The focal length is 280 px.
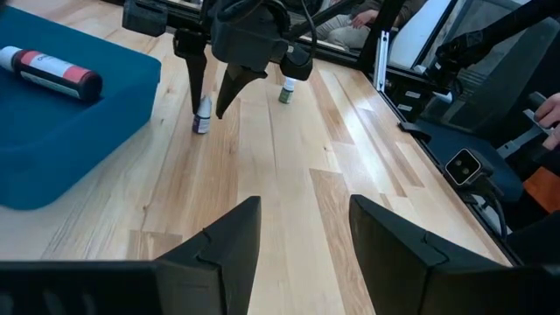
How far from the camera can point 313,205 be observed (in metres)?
0.306

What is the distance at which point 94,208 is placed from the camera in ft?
0.742

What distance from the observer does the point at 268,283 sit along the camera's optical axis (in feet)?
0.733

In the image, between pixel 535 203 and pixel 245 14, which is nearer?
pixel 245 14

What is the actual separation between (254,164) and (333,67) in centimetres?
47.5

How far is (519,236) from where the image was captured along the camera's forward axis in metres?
0.375

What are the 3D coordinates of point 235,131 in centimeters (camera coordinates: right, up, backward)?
(-6.0, 3.7, -36.9)

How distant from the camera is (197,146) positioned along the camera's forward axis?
1.059ft

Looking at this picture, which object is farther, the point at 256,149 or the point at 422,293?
the point at 256,149

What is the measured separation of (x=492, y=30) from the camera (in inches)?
28.46

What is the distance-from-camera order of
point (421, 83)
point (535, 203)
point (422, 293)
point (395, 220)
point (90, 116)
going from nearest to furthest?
point (422, 293)
point (395, 220)
point (90, 116)
point (421, 83)
point (535, 203)

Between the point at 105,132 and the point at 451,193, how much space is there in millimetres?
437

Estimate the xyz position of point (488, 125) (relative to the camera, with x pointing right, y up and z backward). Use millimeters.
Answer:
(1114, 187, -1514)

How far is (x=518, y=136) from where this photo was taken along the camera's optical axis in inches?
54.83

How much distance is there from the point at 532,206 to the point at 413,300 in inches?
72.10

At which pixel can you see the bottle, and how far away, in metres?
[201, 118], 0.329 metres

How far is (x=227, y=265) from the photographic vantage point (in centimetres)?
6.3

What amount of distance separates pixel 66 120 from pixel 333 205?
0.976ft
